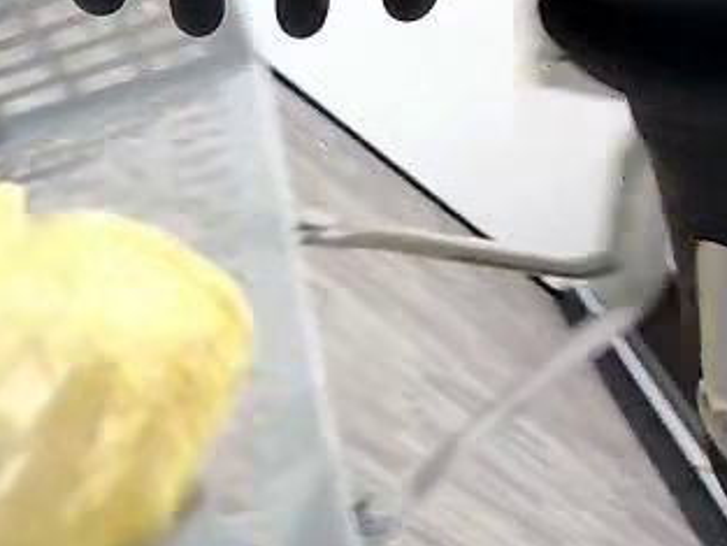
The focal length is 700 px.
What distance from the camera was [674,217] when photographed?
153 mm

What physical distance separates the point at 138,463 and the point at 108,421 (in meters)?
0.01

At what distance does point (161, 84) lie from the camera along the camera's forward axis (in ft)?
1.11

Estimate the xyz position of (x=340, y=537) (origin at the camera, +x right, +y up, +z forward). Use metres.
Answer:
(-0.007, -0.065, 0.183)

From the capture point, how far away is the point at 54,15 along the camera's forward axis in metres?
0.31

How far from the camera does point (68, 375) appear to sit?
183mm

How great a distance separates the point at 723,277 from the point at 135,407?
0.479 ft

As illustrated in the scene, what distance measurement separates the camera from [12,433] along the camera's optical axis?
0.17 meters

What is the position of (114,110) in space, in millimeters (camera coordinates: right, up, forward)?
(-126, 82, 337)

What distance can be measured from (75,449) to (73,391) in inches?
0.58

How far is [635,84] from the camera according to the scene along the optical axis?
0.347 feet

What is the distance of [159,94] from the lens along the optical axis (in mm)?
339

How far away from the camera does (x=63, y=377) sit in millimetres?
183

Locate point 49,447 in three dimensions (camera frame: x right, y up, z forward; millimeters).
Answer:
(-79, -44, 175)

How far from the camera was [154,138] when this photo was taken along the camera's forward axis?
0.33m
